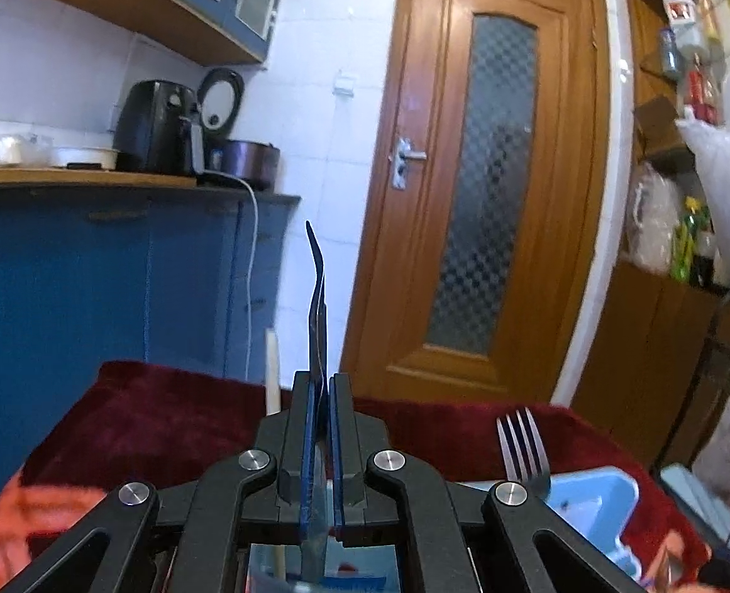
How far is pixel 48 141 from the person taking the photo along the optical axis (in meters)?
0.633

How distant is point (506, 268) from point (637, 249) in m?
0.486

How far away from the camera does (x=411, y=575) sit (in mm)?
52

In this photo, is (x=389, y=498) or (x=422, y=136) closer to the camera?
(x=389, y=498)

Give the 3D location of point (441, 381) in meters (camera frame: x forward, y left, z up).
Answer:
(1.424, -0.292, -0.319)

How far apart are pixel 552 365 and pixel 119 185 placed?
1.465 metres

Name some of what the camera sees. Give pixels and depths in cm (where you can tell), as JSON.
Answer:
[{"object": "pale chopstick", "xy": [273, 374]}, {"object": "wooden door", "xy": [492, 179], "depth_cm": 126.8}, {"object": "thin metal utensil", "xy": [315, 292]}]

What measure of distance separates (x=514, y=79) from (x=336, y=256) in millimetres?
949

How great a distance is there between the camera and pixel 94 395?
295 millimetres

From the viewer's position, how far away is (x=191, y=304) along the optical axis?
899 millimetres

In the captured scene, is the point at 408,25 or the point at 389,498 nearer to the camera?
the point at 389,498

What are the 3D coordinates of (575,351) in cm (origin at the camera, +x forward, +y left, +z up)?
(132.1, -80.7, -21.2)

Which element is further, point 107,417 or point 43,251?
point 43,251

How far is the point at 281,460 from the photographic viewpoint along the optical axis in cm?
7.8

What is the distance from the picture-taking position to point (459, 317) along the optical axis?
1.392 metres

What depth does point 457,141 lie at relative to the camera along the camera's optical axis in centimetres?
125.3

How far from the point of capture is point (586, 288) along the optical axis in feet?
4.189

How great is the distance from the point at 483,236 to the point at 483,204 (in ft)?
0.369
